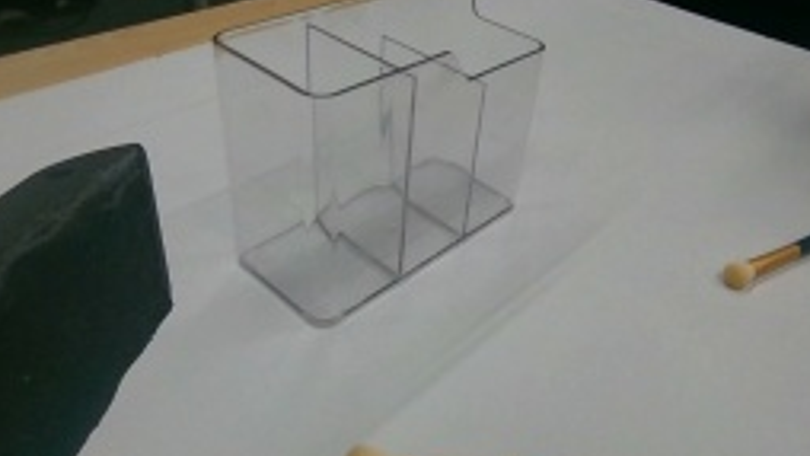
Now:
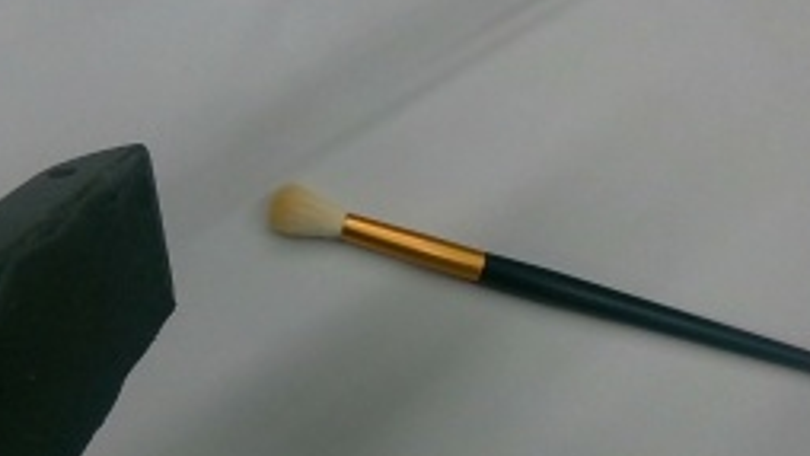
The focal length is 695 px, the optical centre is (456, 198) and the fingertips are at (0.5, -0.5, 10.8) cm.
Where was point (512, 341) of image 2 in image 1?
out of view
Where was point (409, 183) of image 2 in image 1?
[444, 434]
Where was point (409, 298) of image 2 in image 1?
out of view
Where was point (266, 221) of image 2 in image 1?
out of view
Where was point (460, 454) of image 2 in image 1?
out of view
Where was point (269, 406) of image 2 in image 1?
out of view
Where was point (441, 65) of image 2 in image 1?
[449, 354]
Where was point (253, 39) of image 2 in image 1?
[312, 361]
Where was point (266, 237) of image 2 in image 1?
out of view
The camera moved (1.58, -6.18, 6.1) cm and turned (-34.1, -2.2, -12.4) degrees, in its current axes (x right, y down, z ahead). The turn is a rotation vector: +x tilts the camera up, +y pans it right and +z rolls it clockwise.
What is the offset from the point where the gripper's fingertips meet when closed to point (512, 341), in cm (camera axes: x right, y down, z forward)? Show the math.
Match in image 1: out of view, so can't triangulate
Depth by eye ≈ 17.1 cm
Right of the camera = (x - centre x) · depth / focal length = (512 - 456) · 17.1 / 695 = 1.4 cm
Down from the camera = (y - centre y) · depth / focal length = (341 - 198) · 17.1 / 695 = 3.5 cm
From the fingertips = (right, down, depth) - fingertips = (1.4, 3.5, 17.1) - (0.5, -0.5, 10.8) = (0.9, 4.0, 6.3) cm
If I closed now, would that point be between the fingertips? no
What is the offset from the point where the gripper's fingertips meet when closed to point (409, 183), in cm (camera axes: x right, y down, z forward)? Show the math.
Match in image 1: (444, 434)
Lens distortion: small
With the camera's turn undone = (444, 434) rotated by (34.1, 2.2, 12.4) degrees = (467, 5)
Parallax in y = 5 - 183 = -178 px
Pixels from centre = 5 - 198 = -193 px
Depth = (focal length · move down - pixels from centre · move ahead) / parallax = (695 · (-6.18) - (-193) · 6.1) / (-178) = (-4295.1 - (-1177.3)) / (-178) = -3117.8 / (-178) = 17.5 cm
Right of the camera = (x - centre x) · depth / focal length = (409 - 456) · 17.5 / 695 = -1.2 cm
Down from the camera = (y - centre y) · depth / focal length = (183 - 198) · 17.5 / 695 = -0.4 cm
From the fingertips = (right, down, depth) - fingertips = (-1.2, -0.4, 17.5) - (0.5, -0.5, 10.8) = (-1.7, 0.1, 6.7) cm
If I closed now, would that point be between the fingertips? no
